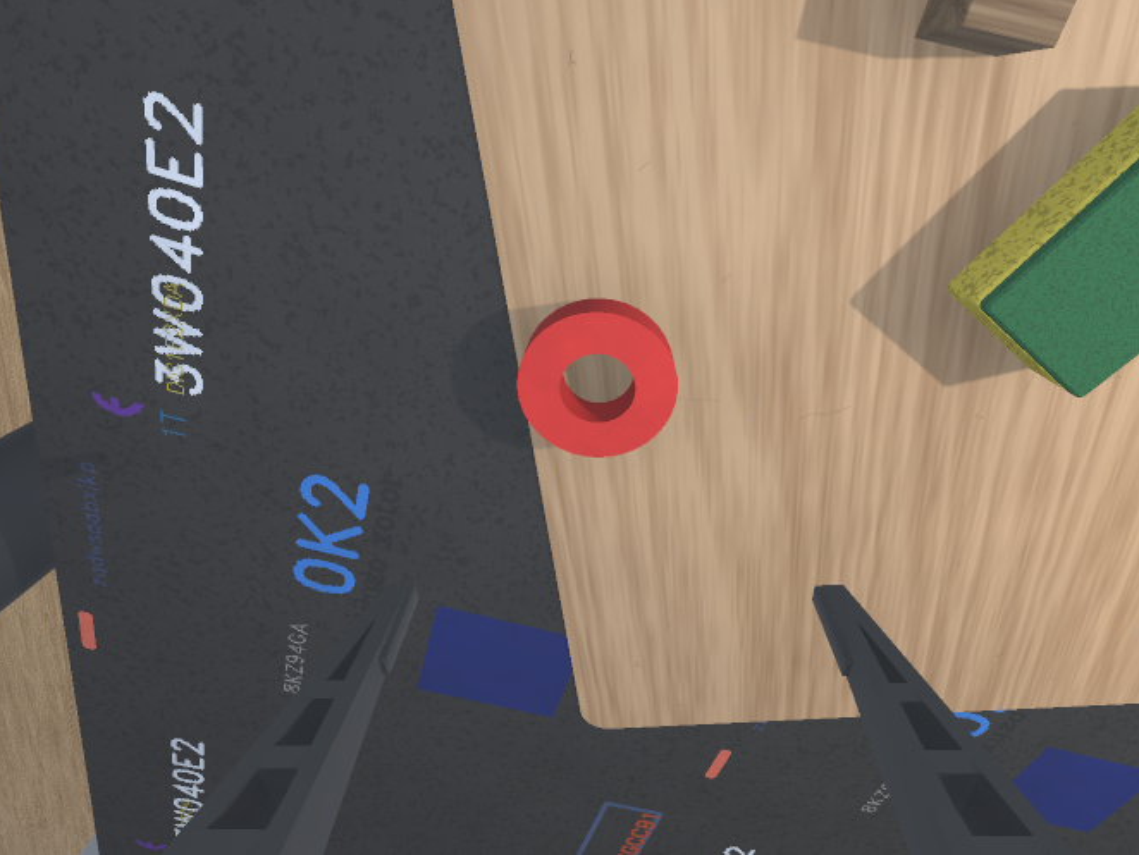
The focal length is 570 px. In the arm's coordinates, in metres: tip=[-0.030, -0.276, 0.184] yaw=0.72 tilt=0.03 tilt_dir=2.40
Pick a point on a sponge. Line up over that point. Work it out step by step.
Sponge: at (1112, 245)
Spot straight below the gripper: (614, 350)
Gap right in the picture ≈ 0.174 m
Gap up in the picture ≈ 0.051 m
Picture right, in the arm's axes = (cos(yaw), sin(yaw)) = (cos(0.72), sin(0.72)) = (0.752, 0.659)
Picture up, in the arm's axes = (-sin(yaw), cos(yaw)) = (-0.659, 0.752)
Move = gap right · picture right + gap up · picture up = 0.174 · (0.752, 0.659) + 0.051 · (-0.659, 0.752) = (0.097, 0.153) m
New position = tip + move = (-0.030, -0.276) + (0.097, 0.153) = (0.067, -0.123) m
Length of the move = √(0.097² + 0.153²) = 0.181 m
Lined up before the move (within 0.02 m)? 0.181 ≥ 0.02, so no
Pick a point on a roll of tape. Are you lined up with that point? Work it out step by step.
Roll of tape: at (597, 418)
Spot straight below the gripper: (614, 350)
Gap right in the picture ≈ -0.007 m
Gap up in the picture ≈ -0.026 m
Picture right, in the arm's axes = (cos(yaw), sin(yaw)) = (cos(0.72), sin(0.72)) = (0.752, 0.659)
Picture up, in the arm's axes = (-sin(yaw), cos(yaw)) = (-0.659, 0.752)
Move = gap right · picture right + gap up · picture up = -0.007 · (0.752, 0.659) + (-0.026) · (-0.659, 0.752) = (0.012, -0.024) m
New position = tip + move = (-0.030, -0.276) + (0.012, -0.024) = (-0.018, -0.300) m
Length of the move = √(0.012² + (-0.024)²) = 0.027 m
Lined up (within 0.02 m)? 0.027 ≥ 0.02, so no
